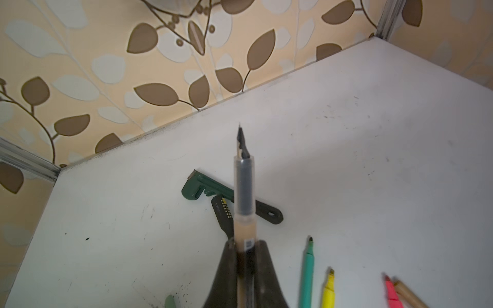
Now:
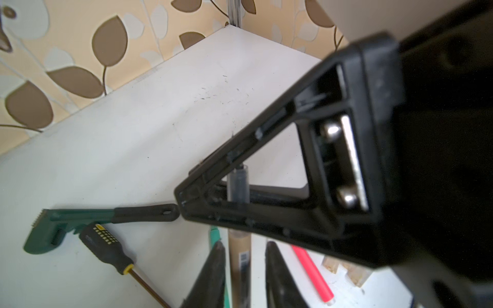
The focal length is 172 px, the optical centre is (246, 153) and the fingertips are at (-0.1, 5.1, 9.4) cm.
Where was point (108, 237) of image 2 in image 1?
[227, 211]
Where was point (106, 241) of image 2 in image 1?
[227, 214]
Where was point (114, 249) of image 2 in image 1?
[230, 223]
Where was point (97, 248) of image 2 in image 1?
[220, 217]
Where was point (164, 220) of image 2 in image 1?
[269, 220]
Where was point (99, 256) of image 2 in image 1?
[220, 223]
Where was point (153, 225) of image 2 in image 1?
[258, 218]
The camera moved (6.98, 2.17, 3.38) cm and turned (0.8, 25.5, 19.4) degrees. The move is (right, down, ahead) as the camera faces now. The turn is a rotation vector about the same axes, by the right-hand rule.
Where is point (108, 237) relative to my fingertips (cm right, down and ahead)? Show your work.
Match in image 1: (227, 211)
Lens distortion: small
Corrected for the turn = (227, 211) rotated by (-0.8, -25.5, -19.4) degrees = (167, 239)
Shift in x = 167 - 108 = 59 px
Pixels from centre = 167 - 246 = -79 px
Depth = (focal length * move right - pixels from centre * move ahead) / shift = (172 * 6.98 - (-79) * 3.38) / 59 = (1200.56 - (-267.02)) / 59 = 1467.58 / 59 = 24.9 cm
Right of the camera: about -20.0 cm
Down from the camera: about 11.3 cm
From the fingertips = (right, down, depth) - fingertips = (-20.0, 11.3, 24.9) - (-0.1, 5.1, 9.4) = (-19.9, 6.2, 15.5) cm
Between the fingers? no
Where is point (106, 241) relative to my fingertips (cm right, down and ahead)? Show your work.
Match in image 1: (227, 214)
Lens distortion: small
Corrected for the turn = (227, 214) rotated by (-0.8, -25.5, -19.4) degrees = (168, 242)
Shift in x = 168 - 106 = 62 px
Pixels from centre = 168 - 246 = -78 px
Depth = (focal length * move right - pixels from centre * move ahead) / shift = (172 * 6.98 - (-78) * 3.38) / 62 = (1200.56 - (-263.64)) / 62 = 1464.2 / 62 = 23.6 cm
Right of the camera: about -19.2 cm
Down from the camera: about 11.2 cm
From the fingertips = (right, down, depth) - fingertips = (-19.2, 11.2, 23.6) - (-0.1, 5.1, 9.4) = (-19.1, 6.1, 14.2) cm
Between the fingers? no
